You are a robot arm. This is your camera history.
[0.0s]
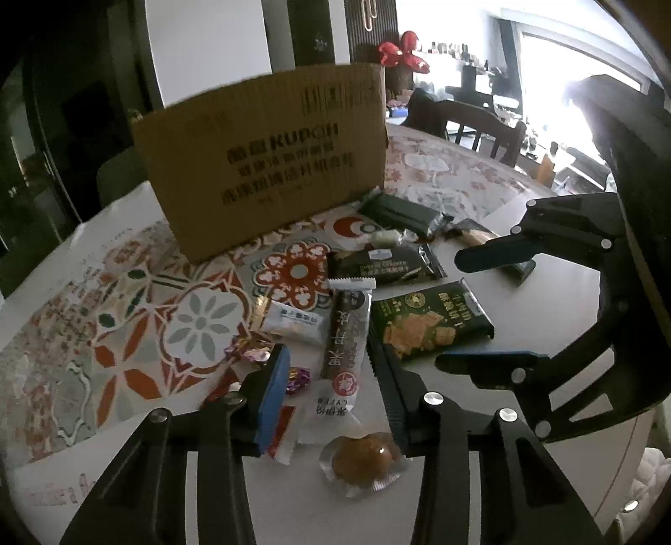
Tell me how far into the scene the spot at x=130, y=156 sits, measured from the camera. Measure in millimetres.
Roughly 443 mm from the viewpoint.

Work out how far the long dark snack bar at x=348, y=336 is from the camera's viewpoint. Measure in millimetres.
Depth: 148 mm.

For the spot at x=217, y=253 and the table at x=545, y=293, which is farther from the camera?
It's the spot at x=217, y=253.

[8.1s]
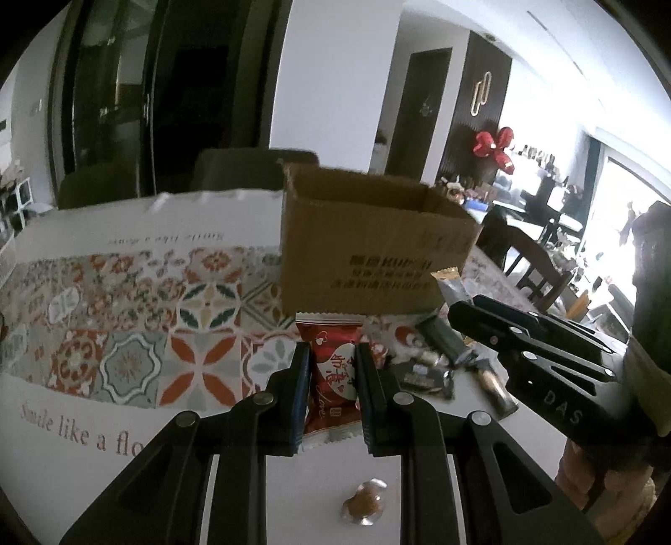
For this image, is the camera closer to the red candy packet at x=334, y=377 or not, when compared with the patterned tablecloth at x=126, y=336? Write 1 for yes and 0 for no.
1

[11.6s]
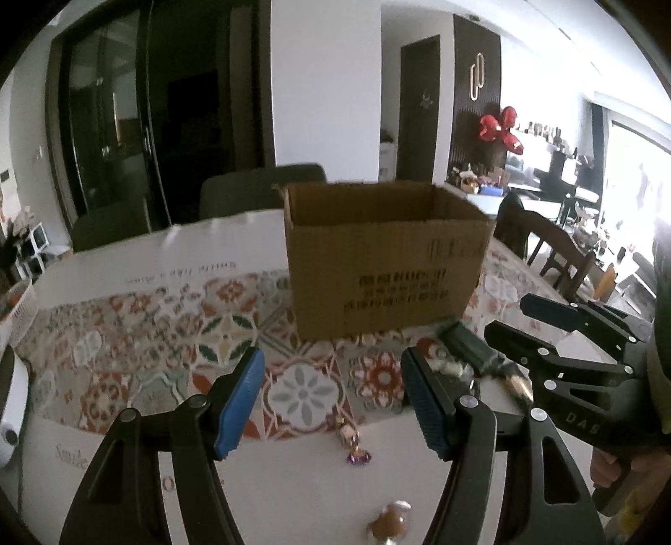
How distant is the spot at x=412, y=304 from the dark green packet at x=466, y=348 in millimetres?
Roughly 92 mm.

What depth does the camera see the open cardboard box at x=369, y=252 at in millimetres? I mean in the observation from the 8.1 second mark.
266 mm or so.

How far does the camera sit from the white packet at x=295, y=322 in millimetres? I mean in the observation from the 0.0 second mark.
The camera is 161 mm from the white packet at x=295, y=322.

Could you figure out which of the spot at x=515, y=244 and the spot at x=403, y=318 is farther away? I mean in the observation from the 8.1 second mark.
I think the spot at x=515, y=244.

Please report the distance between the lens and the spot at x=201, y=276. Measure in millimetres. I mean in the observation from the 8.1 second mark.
Approximately 346 mm.

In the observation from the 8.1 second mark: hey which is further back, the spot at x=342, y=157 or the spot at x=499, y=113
It would be the spot at x=499, y=113.

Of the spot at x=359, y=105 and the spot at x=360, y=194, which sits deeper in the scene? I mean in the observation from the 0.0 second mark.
The farther one is the spot at x=360, y=194.

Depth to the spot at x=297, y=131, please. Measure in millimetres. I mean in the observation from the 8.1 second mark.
Approximately 1200 mm.

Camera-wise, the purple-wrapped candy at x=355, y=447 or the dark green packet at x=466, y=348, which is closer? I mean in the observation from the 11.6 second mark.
The purple-wrapped candy is closer to the camera.

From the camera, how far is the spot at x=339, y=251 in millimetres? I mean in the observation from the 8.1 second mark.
Around 260 mm.

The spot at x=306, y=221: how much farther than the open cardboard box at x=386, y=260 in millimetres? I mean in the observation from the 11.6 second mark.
It's 108 mm deeper.

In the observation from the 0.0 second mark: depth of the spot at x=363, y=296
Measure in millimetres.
166 mm, roughly.

